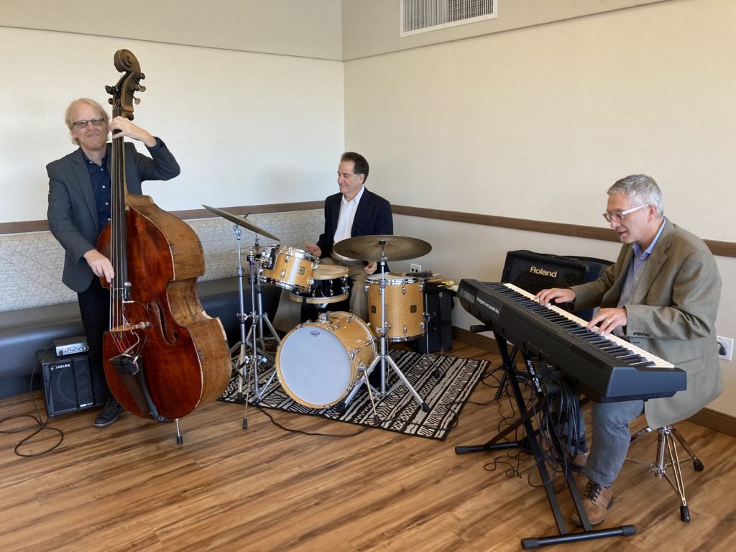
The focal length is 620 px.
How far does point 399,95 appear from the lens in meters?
4.75

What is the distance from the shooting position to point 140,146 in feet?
14.0

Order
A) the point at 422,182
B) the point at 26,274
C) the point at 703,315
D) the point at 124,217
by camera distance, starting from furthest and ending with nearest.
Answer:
the point at 422,182 > the point at 26,274 > the point at 124,217 > the point at 703,315

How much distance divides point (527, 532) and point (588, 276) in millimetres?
1387

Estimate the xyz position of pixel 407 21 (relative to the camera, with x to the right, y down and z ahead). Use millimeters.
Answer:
(288, -1871, 4566)

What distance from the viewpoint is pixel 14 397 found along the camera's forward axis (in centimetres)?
365

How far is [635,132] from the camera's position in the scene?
3.34m

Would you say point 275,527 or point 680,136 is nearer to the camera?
point 275,527

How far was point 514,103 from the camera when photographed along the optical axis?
3943mm

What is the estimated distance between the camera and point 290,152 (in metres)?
5.05

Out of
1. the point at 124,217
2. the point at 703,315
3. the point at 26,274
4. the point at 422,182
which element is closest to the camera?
the point at 703,315

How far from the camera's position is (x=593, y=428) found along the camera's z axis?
2412 mm

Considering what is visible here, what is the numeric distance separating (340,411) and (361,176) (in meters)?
1.63

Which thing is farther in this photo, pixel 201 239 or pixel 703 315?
pixel 201 239

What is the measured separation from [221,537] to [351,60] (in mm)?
4006

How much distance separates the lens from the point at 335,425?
127 inches

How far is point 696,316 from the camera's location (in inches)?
86.0

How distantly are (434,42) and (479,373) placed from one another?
2.32 meters

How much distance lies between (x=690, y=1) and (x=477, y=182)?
1.63 meters

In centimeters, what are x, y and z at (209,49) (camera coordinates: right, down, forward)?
(-115, -165, 451)

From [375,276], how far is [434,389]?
0.76m

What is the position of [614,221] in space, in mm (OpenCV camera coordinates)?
(934, -205, 2354)

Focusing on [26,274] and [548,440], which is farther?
[26,274]
